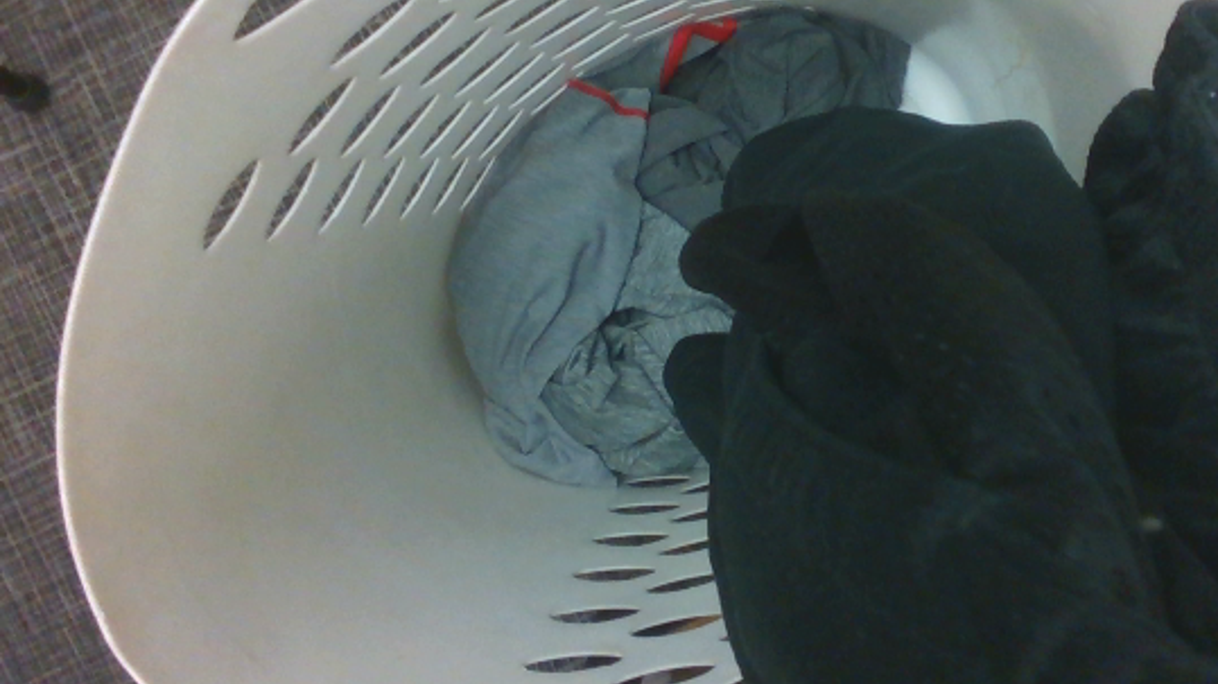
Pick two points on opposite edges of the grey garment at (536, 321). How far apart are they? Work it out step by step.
Physical size ≈ 25.8 cm
Edge pixels: (520, 467), (561, 99)
Apparent size = √((561 - 520)² + (467 - 99)²) = 370 px
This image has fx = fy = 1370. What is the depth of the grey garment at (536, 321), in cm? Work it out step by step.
Distance = focal length × physical size / apparent size = 1370 × 25.8 / 370 = 95.5 cm
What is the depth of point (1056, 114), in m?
0.831
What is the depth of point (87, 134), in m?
1.140
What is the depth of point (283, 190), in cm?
63.4
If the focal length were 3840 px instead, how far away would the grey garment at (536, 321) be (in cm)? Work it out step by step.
Distance = focal length × physical size / apparent size = 3840 × 25.8 / 370 = 267.8 cm
